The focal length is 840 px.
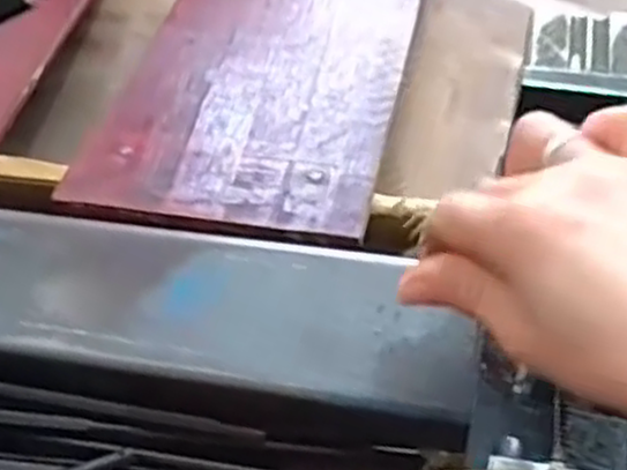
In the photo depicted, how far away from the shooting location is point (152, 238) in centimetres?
42.1

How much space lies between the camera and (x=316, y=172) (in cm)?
45.6

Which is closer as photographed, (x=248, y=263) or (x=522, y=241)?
(x=522, y=241)

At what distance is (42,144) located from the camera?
22.91 inches

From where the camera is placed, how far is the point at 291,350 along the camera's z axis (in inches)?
15.16

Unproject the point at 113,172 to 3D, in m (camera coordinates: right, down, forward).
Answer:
(-0.110, -0.034, 0.457)

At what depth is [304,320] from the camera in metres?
0.39

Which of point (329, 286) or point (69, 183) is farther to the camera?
point (69, 183)

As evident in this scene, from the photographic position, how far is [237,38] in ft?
1.80

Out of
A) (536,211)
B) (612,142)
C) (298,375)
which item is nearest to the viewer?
(536,211)

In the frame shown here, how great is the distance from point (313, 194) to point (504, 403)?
15.4cm

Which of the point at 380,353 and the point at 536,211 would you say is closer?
the point at 536,211

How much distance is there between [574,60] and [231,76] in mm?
218

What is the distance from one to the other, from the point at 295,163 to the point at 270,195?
28 millimetres

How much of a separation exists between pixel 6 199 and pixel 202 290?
0.15 meters

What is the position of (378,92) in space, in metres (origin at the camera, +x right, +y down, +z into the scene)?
(0.038, -0.085, 0.505)

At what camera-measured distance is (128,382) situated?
41.5 cm

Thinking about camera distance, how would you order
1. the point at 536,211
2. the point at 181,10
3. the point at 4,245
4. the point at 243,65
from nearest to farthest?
the point at 536,211, the point at 4,245, the point at 243,65, the point at 181,10

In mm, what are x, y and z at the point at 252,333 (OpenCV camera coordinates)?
(-29, 46, 390)

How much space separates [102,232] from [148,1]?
0.30 m

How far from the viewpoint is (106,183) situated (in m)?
0.45

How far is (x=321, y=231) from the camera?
1.396 feet

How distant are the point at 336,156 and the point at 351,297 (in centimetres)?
10.0
